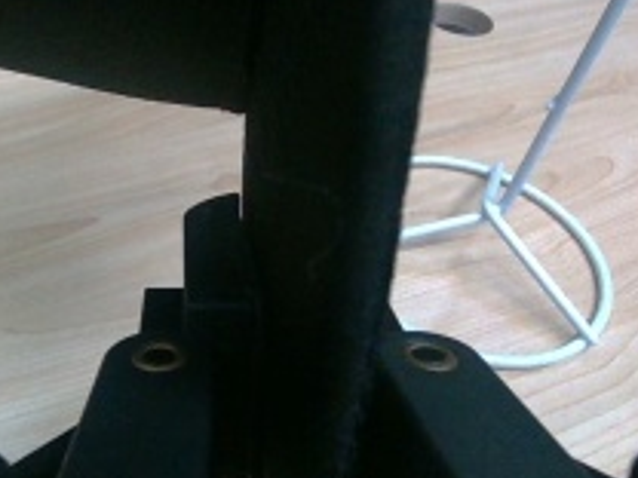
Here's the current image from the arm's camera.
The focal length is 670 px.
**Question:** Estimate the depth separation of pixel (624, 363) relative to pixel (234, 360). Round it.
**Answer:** 24 centimeters

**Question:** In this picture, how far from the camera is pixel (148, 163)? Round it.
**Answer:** 35 centimeters

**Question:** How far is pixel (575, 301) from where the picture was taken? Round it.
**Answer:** 34 centimeters

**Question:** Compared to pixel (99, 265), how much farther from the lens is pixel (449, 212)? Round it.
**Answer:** 7 centimeters

